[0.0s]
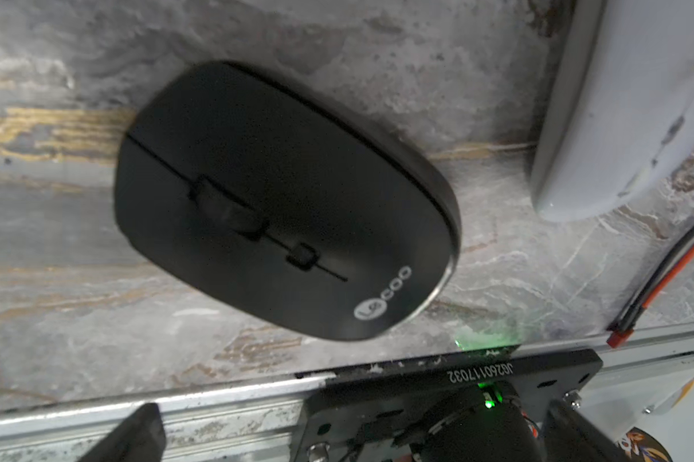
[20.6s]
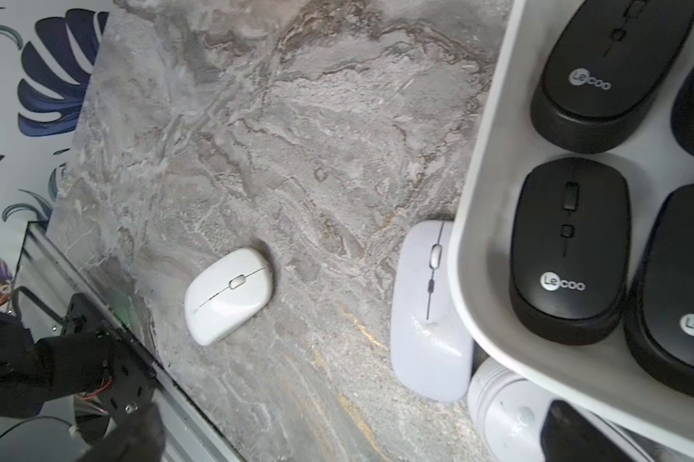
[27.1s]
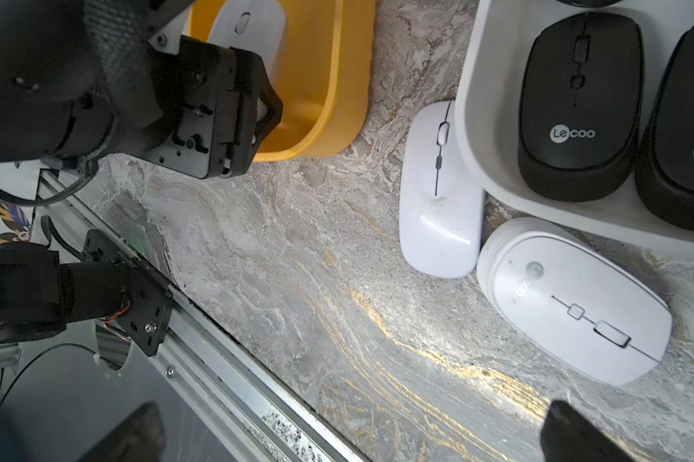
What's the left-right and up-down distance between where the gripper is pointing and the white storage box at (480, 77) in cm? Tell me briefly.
About 6.4 cm to the right and 5.3 cm up.
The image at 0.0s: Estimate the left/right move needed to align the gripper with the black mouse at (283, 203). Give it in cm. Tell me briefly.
Maybe 1.8 cm to the left.
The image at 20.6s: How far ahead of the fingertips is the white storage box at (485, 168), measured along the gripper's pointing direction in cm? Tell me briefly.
About 13.1 cm, forward only.
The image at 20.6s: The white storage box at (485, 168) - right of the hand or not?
Yes.
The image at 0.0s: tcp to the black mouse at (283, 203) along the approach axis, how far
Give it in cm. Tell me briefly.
Around 1.7 cm to go.
